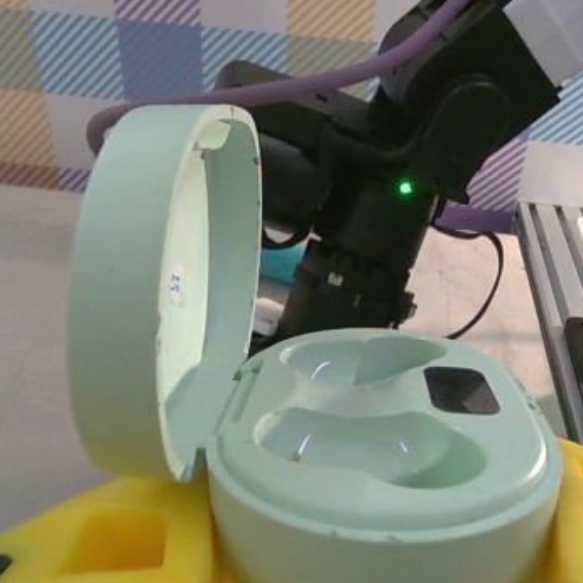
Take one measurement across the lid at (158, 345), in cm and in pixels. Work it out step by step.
Real span ≈ 4.2 cm
Endpoints: (149, 476), (177, 107)
Span in the image = √((177 - 149)² + (476 - 107)²) = 370 px
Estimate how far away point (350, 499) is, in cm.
6.7
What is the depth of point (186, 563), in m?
0.07
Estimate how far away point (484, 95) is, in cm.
28.1
